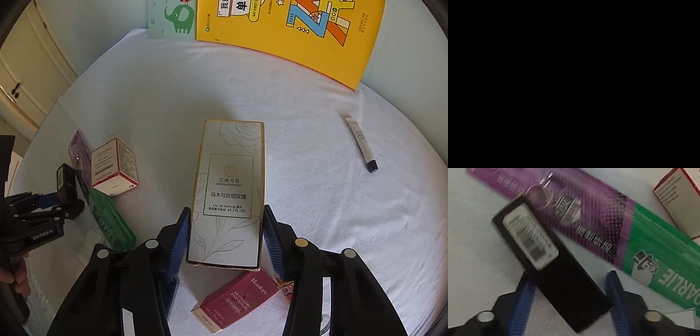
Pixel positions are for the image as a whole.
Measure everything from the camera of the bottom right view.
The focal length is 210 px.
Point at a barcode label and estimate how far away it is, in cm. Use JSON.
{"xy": [530, 236], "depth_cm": 10.8}
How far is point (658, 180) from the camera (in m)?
0.15
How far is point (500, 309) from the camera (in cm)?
8.5
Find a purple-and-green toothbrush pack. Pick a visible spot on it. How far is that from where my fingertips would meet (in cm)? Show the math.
Where the fingertips would meet: pixel (570, 286), depth: about 13.1 cm
Purple-and-green toothbrush pack: pixel (601, 228), depth: about 13.4 cm
Ahead = object depth - fingertip depth = 13.4 - 13.1 = 0.3 cm
Right of the fingertips: about 2.0 cm
Down from the fingertips: about -3.7 cm
Distance = sqrt(ahead^2 + right^2 + down^2) = sqrt(0.3^2 + 2.0^2 + (-3.7)^2) = 4.2 cm
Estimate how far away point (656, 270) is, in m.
0.13
